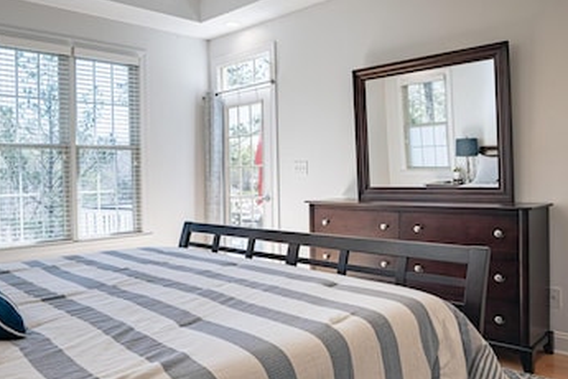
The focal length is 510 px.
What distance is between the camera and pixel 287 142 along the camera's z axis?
14.7 ft

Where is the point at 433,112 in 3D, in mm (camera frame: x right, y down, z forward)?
(1008, -518, 3403)

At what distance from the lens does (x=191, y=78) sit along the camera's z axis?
505cm

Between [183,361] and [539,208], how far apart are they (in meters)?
2.40

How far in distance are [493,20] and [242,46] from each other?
2399mm

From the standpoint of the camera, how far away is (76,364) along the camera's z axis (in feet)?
3.86

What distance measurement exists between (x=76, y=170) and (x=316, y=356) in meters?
3.54

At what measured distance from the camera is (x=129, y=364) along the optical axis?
116 cm

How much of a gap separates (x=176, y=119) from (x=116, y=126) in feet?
2.05

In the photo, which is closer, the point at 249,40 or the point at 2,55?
the point at 2,55

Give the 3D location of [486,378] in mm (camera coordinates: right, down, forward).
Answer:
(647, 602, 1631)

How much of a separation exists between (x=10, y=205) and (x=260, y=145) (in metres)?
2.14

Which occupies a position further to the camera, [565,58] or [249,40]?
[249,40]

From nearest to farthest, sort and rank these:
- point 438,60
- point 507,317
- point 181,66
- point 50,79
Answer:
point 507,317 → point 438,60 → point 50,79 → point 181,66

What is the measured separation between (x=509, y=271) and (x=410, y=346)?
5.02 ft

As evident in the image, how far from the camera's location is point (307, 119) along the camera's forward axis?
170 inches

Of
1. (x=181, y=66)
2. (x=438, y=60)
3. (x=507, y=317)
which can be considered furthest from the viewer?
(x=181, y=66)

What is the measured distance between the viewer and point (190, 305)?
166 cm

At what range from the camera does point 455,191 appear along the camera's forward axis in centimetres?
330

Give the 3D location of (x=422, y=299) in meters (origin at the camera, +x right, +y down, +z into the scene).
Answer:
(0.46, 0.36, 1.68)

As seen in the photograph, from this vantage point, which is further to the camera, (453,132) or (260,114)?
(260,114)

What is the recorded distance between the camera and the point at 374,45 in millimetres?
3843

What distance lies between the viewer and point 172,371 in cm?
111
